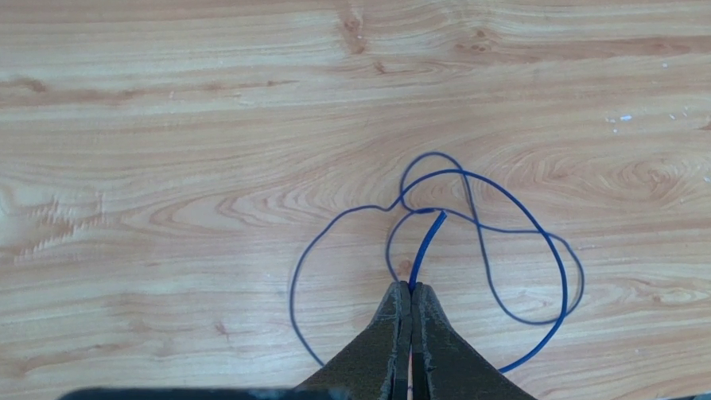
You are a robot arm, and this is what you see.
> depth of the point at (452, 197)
36.0cm
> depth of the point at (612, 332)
35.1cm
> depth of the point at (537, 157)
36.5cm
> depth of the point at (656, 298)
35.4cm
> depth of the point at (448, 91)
36.9cm
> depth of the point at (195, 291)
35.0cm
